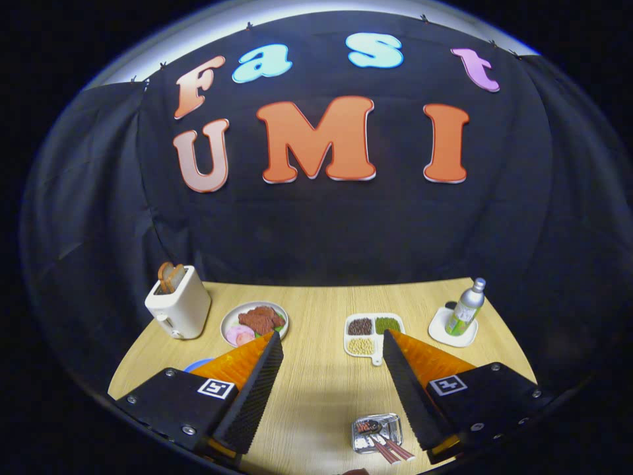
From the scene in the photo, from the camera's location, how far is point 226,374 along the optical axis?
0.263ft

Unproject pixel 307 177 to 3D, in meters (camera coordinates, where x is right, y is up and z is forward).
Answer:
(-0.030, 0.207, 0.627)

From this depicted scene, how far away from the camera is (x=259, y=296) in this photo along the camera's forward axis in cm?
67.5

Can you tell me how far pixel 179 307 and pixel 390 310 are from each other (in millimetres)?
561

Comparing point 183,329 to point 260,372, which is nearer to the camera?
point 260,372

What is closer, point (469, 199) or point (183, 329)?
point (183, 329)

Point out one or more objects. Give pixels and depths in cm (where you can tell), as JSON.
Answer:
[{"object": "silvery container", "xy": [376, 431]}, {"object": "wooden table", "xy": [327, 388], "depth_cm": 33.8}]

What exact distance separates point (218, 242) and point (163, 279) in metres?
0.38

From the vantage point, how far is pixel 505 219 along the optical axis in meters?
0.55

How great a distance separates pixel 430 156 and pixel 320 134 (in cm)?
32.3

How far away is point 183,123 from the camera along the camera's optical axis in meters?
0.60

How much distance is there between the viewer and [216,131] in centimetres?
59.9

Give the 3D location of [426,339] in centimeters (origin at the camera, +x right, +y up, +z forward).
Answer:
(26.0, -28.0, 41.8)

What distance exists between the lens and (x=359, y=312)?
55.4 centimetres

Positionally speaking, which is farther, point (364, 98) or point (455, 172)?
point (455, 172)

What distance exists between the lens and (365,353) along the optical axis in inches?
15.99

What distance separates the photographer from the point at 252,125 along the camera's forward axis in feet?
1.88

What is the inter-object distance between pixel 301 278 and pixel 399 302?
1.301ft
